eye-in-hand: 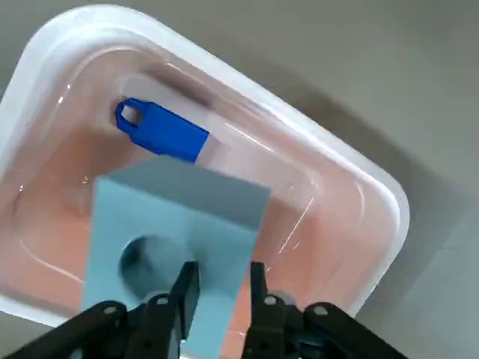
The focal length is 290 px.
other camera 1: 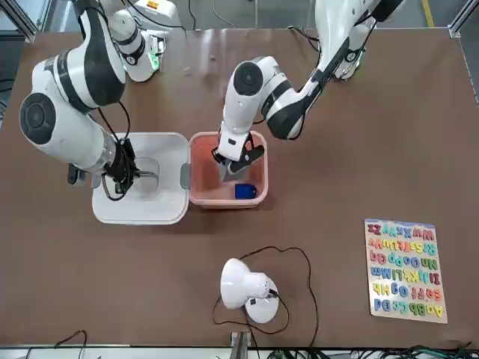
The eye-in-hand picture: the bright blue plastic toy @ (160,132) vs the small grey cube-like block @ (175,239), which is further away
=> bright blue plastic toy
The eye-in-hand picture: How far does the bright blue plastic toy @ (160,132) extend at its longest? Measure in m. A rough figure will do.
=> 0.10
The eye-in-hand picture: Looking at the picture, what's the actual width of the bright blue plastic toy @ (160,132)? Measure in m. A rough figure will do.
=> 0.05
